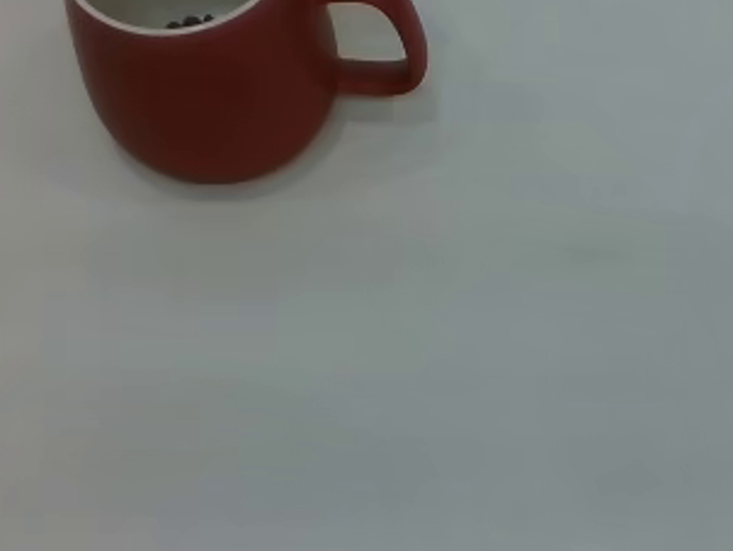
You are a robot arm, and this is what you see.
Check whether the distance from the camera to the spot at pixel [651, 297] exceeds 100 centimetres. nope
